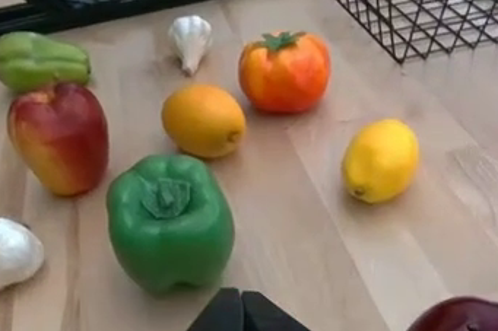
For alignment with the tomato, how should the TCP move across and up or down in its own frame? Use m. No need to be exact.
Right 0.06 metres; up 0.05 metres.
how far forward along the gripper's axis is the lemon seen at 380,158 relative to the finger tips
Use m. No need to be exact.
0.22 metres.
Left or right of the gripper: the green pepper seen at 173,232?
Left.
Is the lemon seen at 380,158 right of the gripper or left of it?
Right.
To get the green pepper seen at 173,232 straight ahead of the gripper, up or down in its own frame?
Down.
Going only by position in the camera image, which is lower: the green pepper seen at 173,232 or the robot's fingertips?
The robot's fingertips.
